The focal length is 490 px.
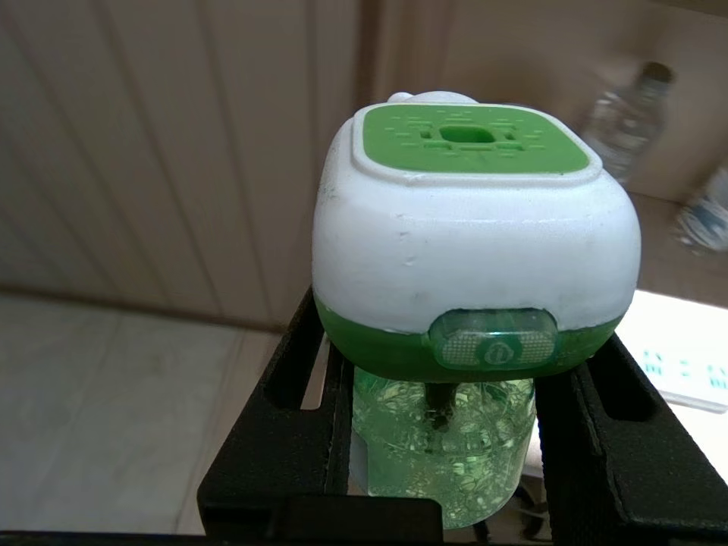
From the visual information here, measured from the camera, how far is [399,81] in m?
0.56

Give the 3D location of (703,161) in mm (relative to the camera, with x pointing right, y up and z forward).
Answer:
(412, 136, 568)

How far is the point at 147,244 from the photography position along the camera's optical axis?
1092mm

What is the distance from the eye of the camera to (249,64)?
660 mm

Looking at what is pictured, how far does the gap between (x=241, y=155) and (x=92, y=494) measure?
860mm

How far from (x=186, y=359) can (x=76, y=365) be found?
10.60 inches

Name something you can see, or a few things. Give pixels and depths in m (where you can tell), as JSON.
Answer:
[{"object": "clear green liquid bottle", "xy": [442, 447]}, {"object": "power strip", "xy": [688, 376], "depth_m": 0.463}]

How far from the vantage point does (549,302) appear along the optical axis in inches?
2.96

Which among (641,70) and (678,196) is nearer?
(641,70)

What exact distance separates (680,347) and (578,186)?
500mm

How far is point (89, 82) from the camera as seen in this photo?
2.460 ft

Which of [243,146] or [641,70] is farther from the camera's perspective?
[243,146]

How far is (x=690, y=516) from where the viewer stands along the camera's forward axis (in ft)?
0.22

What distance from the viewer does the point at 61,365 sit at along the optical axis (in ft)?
4.25

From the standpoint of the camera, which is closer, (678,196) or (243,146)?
(678,196)

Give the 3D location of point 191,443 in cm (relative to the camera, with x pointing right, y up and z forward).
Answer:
(-40.3, -40.1, 119.1)

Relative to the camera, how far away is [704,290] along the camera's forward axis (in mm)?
555

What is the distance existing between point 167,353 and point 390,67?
1.02 m
